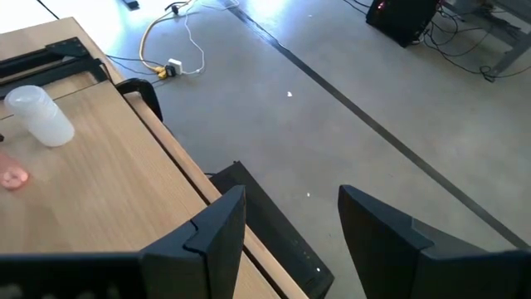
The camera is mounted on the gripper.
Can I get the width of the white-capped jar at 30,104? [mm] Just the number. 35
